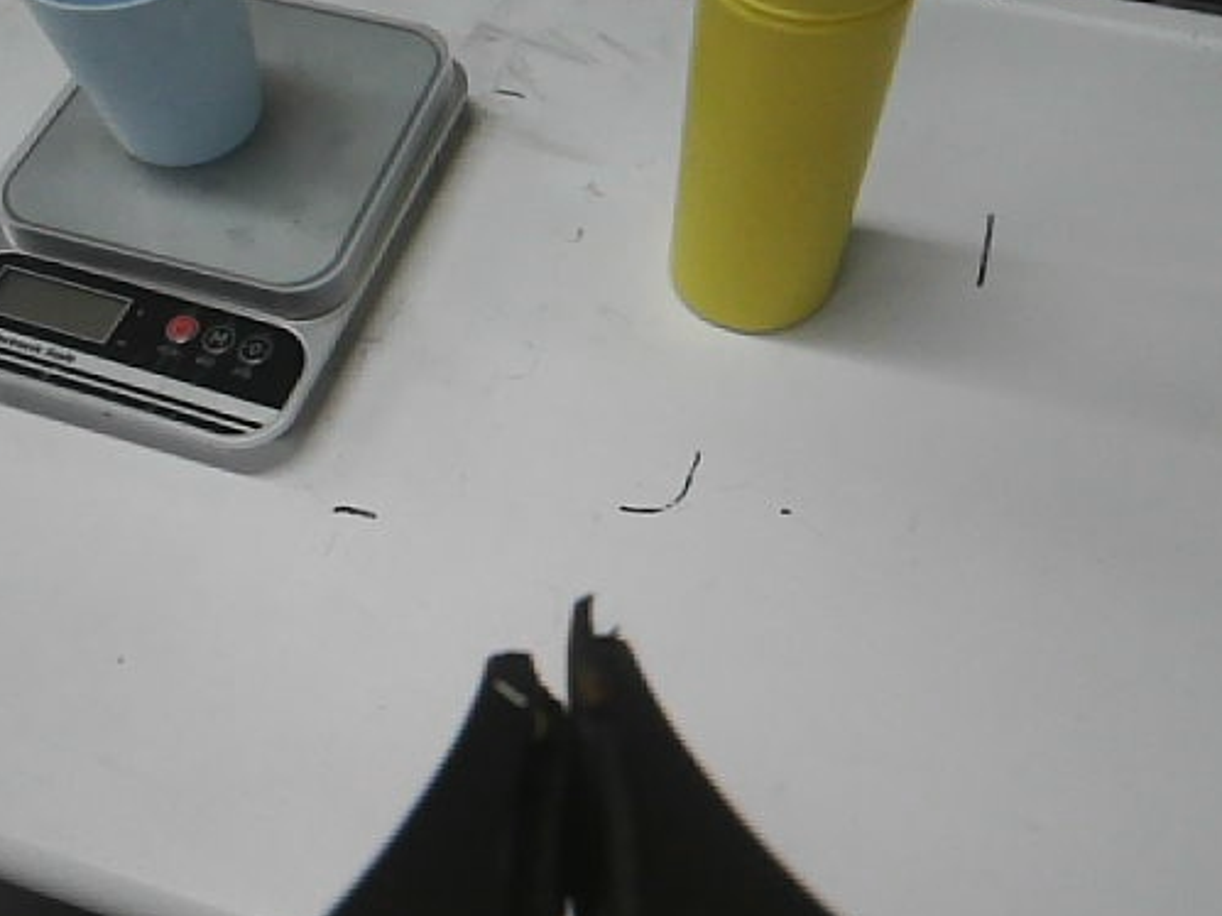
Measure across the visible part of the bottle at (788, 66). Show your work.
Actual size: about 6.1 cm
Edges: (694, 33), (884, 100)
Apparent size = sqrt((884 - 694)^2 + (100 - 33)^2) = 201 px
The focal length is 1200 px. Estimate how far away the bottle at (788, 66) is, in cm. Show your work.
Depth = focal length * actual size / apparent size = 1200 * 6.1 / 201 = 36.4 cm
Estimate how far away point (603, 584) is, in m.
0.401
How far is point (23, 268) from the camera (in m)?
0.452
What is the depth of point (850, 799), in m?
0.359
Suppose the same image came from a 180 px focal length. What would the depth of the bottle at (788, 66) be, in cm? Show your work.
Depth = focal length * actual size / apparent size = 180 * 6.1 / 201 = 5.5 cm
